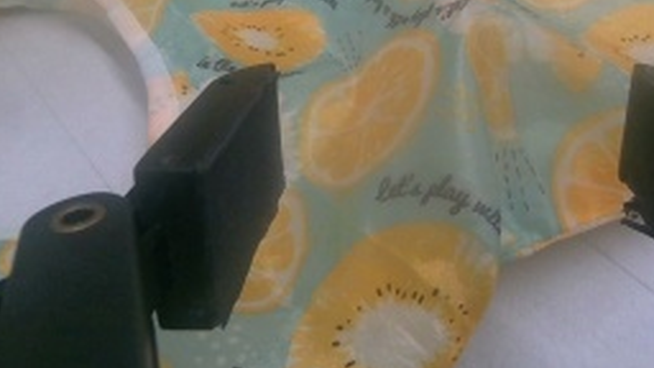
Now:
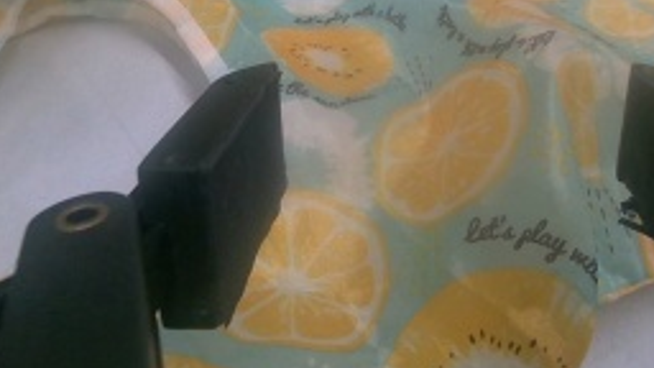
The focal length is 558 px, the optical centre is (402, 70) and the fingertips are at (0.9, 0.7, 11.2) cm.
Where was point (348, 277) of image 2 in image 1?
[269, 244]
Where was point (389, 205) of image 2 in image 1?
[313, 175]
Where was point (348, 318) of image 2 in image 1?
[267, 282]
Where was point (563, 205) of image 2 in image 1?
[468, 160]
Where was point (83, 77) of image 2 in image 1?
[14, 68]
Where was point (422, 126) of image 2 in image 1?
[349, 98]
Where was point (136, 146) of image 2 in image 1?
[69, 134]
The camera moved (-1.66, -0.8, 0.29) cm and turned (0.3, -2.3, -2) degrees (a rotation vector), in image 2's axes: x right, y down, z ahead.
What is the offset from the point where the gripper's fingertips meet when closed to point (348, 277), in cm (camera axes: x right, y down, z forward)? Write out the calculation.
In image 1: (269, 244)
Lens distortion: small
Without the rotation = (269, 244) rotated by (-0.3, 2.3, 2) degrees = (286, 241)
Shift in x = 286 − 348 = -62 px
Pixels from centre = 286 − 402 = -116 px
Depth = (focal length × move right − pixels from centre × move ahead) ÷ shift = (558 × (-1.66) − (-116) × 0.29) ÷ (-62) = (-926.28 − (-33.64)) ÷ (-62) = -892.64 ÷ (-62) = 14.4 cm
Right of the camera = (x − centre x) × depth ÷ focal length = (348 − 402) × 14.4 ÷ 558 = -1.4 cm
Down from the camera = (y − centre y) × depth ÷ focal length = (277 − 70) × 14.4 ÷ 558 = 5.3 cm
Offset = (right, down, depth) − fingertips = (-1.4, 5.3, 14.4) − (0.9, 0.7, 11.2) = (-2.3, 4.6, 3.2) cm
Between the fingers? no
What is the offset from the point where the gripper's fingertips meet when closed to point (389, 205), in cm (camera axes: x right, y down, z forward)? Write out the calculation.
In image 1: (313, 175)
Lens distortion: small
Without the rotation = (313, 175) rotated by (-0.3, 2.3, 2) degrees = (332, 175)
Shift in x = 332 − 389 = -57 px
Pixels from centre = 332 − 402 = -70 px
Depth = (focal length × move right − pixels from centre × move ahead) ÷ shift = (558 × (-1.66) − (-70) × 0.29) ÷ (-57) = (-926.28 − (-20.3)) ÷ (-57) = -905.98 ÷ (-57) = 15.9 cm
Right of the camera = (x − centre x) × depth ÷ focal length = (389 − 402) × 15.9 ÷ 558 = -0.4 cm
Down from the camera = (y − centre y) × depth ÷ focal length = (205 − 70) × 15.9 ÷ 558 = 3.8 cm
Offset = (right, down, depth) − fingertips = (-0.4, 3.8, 15.9) − (0.9, 0.7, 11.2) = (-1.3, 3.1, 4.7) cm
Between the fingers? no
